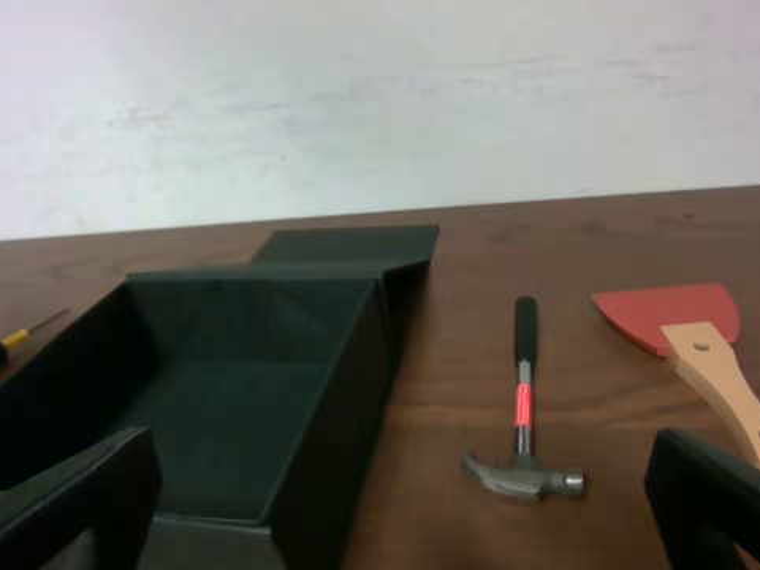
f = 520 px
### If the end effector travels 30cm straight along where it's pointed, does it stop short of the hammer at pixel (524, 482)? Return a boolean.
false

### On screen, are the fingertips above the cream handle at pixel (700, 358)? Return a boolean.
false

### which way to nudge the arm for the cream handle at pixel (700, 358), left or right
right

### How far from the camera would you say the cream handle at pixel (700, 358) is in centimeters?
32.0

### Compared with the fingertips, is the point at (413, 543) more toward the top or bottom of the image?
bottom

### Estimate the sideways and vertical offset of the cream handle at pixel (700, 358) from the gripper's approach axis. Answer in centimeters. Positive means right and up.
18.8, -10.5

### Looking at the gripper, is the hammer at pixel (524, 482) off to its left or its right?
right

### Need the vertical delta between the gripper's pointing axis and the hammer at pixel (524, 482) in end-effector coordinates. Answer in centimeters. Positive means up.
-13.5

